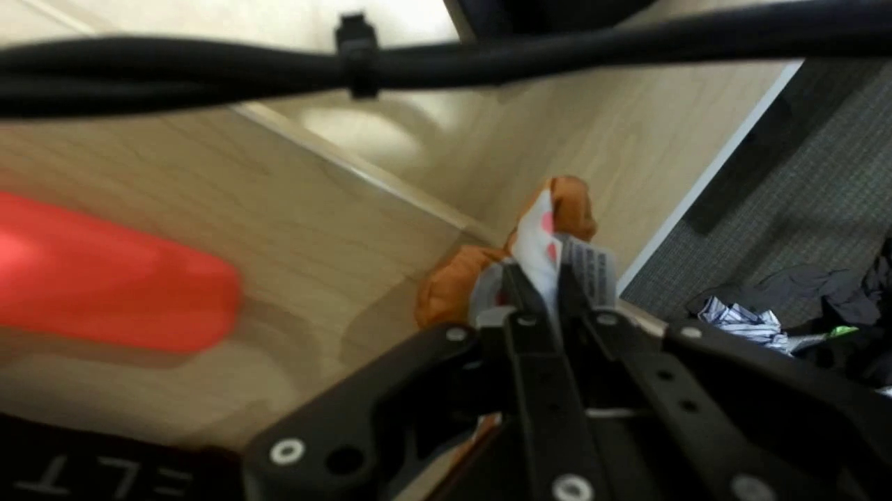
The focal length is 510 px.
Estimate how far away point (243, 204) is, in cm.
16.8
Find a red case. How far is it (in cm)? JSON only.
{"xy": [118, 275], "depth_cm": 15.6}
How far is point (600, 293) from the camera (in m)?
0.155
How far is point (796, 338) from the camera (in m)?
1.249
